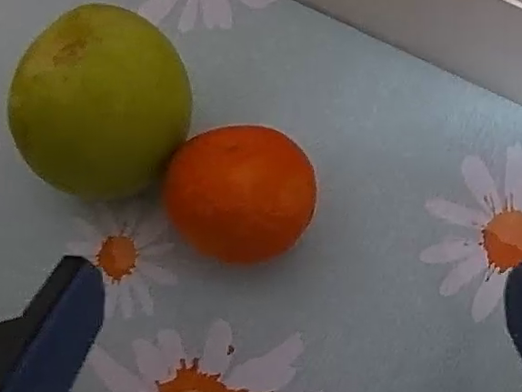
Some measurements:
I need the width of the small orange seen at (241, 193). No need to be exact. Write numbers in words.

thirty-nine millimetres

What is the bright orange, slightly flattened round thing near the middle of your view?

It's a citrus fruit, like a small orange or mandarin.

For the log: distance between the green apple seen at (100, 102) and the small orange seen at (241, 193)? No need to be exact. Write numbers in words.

forty millimetres

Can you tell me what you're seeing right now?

I see a round green fruit that looks like an apple touching a smaller orange citrus fruit, on a pale blue-grey surface printed with white daisy-like flowers, with dark gripper fingertips at the edges.

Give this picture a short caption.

Two fruits on a flowery surface

